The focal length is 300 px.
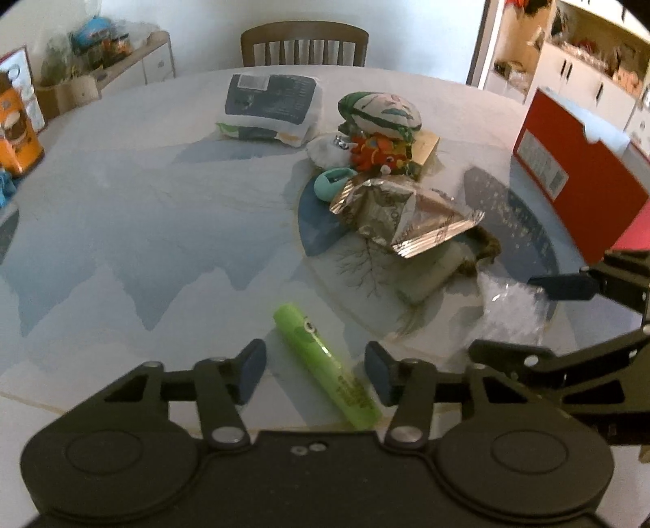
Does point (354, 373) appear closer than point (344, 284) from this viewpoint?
Yes

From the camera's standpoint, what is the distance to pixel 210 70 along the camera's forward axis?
0.949m

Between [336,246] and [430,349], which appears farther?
[336,246]

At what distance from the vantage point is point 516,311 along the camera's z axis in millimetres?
173

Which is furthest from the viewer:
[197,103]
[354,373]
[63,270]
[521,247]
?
[197,103]

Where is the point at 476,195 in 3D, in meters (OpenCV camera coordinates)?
(0.155, -0.082, 0.265)

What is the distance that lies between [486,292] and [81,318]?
289 mm

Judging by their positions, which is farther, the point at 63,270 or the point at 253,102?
the point at 253,102

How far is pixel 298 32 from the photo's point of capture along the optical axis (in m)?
0.814

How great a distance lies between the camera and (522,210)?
0.855 ft

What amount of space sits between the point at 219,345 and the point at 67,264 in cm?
17.0

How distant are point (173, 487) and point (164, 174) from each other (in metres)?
0.292

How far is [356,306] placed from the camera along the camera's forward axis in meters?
0.188

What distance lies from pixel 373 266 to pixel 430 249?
0.042 meters

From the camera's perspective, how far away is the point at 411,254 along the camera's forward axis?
17.0 centimetres

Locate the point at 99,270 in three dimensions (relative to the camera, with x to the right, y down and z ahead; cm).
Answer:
(-17.4, -0.6, 19.3)

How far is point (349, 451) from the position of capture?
0.184ft

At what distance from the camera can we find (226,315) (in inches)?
7.11

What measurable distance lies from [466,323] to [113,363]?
0.760ft

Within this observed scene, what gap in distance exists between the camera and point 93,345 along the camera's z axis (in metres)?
0.159

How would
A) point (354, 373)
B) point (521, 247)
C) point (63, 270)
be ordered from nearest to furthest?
point (354, 373) → point (63, 270) → point (521, 247)

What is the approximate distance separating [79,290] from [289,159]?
0.221 metres

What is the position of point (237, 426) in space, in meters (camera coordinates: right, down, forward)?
(-0.019, 0.035, 0.063)
